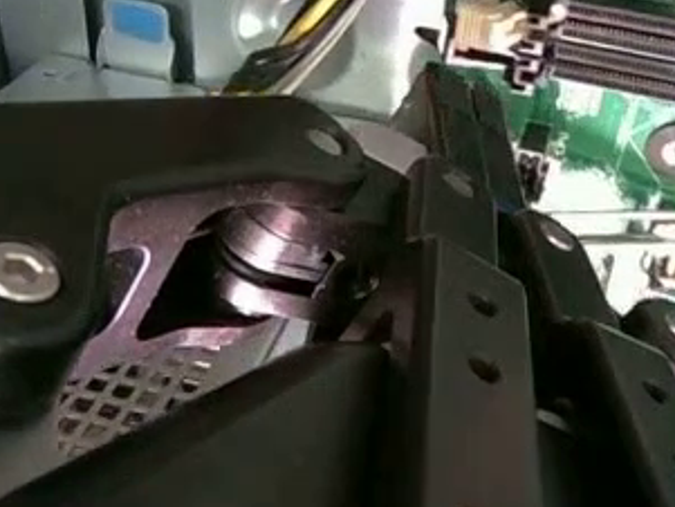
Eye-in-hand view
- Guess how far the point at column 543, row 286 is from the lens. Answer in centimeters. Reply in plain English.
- The point at column 543, row 286 appears at a camera distance of 12.3 cm.
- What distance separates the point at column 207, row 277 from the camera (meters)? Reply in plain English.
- The point at column 207, row 277 appears at a camera distance of 0.120 m.
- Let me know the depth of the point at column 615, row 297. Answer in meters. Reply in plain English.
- From the lens, the point at column 615, row 297 is about 0.194 m away.
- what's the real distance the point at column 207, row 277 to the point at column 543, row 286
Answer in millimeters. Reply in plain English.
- The straight-line distance between the point at column 207, row 277 and the point at column 543, row 286 is 46 mm.
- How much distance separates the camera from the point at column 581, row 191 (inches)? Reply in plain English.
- The point at column 581, row 191 sits 7.3 in from the camera.
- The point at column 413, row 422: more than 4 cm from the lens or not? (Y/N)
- Y
